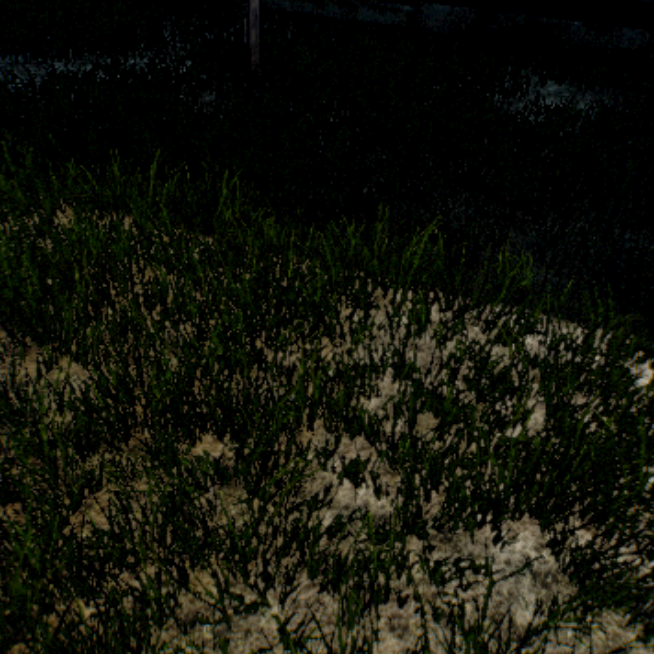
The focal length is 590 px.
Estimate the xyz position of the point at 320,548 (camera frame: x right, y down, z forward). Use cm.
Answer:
(-4, 130, 356)

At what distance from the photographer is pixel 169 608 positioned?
320 centimetres

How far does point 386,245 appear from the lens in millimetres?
5474

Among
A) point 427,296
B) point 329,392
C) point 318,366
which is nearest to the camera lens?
point 329,392

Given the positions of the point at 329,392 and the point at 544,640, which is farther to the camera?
the point at 329,392

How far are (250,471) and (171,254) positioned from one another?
2.36 m

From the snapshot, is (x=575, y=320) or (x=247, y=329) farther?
(x=575, y=320)

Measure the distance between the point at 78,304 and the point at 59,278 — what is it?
0.31 metres

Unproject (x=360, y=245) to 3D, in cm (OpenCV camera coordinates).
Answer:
(32, -80, 557)

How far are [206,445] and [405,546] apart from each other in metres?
1.53

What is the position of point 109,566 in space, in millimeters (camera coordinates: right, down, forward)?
(-1190, 1297, 3275)

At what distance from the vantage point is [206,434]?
414 centimetres

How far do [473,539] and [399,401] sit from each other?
0.98m

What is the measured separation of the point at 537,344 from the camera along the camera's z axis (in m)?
5.02

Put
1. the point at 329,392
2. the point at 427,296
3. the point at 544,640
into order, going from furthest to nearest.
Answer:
the point at 427,296 → the point at 329,392 → the point at 544,640

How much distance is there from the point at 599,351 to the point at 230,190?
3.94m

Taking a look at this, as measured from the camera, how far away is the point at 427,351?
488 centimetres

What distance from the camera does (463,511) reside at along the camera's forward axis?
3.61 m

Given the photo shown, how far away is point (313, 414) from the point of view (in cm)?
414

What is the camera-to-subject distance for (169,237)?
5.73m

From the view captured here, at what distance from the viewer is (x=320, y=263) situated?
5.21 m

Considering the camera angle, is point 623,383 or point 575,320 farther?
point 575,320

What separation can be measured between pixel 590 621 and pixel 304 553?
5.13 feet
